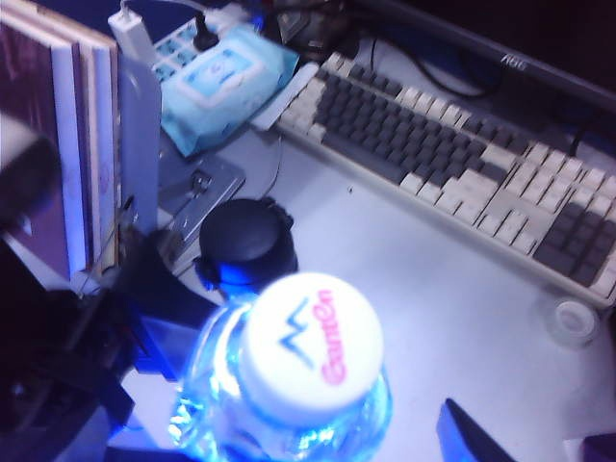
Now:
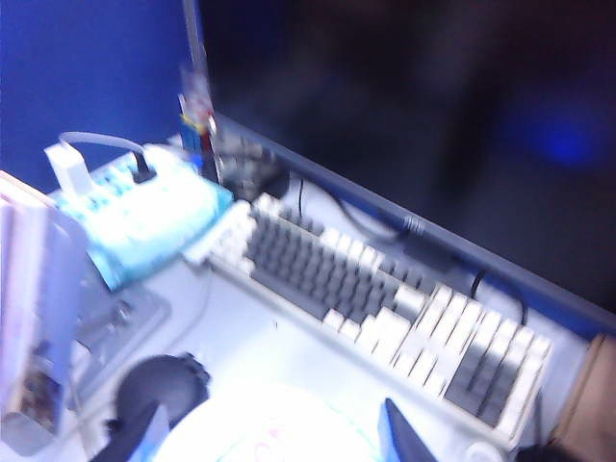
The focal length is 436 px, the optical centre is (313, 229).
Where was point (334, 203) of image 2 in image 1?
[411, 62]
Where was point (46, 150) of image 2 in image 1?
[109, 19]
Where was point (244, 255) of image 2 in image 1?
[315, 120]
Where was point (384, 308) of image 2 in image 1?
[469, 169]
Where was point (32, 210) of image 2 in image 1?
[97, 51]
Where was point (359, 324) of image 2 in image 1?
[440, 187]
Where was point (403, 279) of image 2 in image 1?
[491, 138]
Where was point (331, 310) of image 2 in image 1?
[410, 173]
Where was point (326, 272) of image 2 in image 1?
[404, 134]
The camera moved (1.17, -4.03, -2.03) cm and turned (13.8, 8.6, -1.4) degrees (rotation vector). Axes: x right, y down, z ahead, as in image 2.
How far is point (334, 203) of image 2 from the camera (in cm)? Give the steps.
In image 1: (411, 62)
Lens distortion: small
Without the rotation = (411, 62) rotated by (-13.8, -8.6, 1.4) degrees = (343, 178)
Shift in y = 178 − 203 = -25 px
Pixels from centre = 178 − 229 = -51 px
Depth = (focal length × move down − pixels from centre × move ahead) ÷ shift = (436 × (-4.03) − (-51) × (-2.03)) ÷ (-25) = (-1757.08 − 103.53) ÷ (-25) = -1860.61 ÷ (-25) = 74.4 cm
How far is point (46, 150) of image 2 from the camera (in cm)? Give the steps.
In image 1: (109, 19)
Lens distortion: small
Without the rotation = (109, 19) rotated by (-13.8, -8.6, 1.4) degrees = (49, 120)
Shift in y = 120 − 150 = -30 px
Pixels from centre = 120 − 229 = -109 px
Depth = (focal length × move down − pixels from centre × move ahead) ÷ shift = (436 × (-4.03) − (-109) × (-2.03)) ÷ (-30) = (-1757.08 − 221.27) ÷ (-30) = -1978.35 ÷ (-30) = 65.9 cm
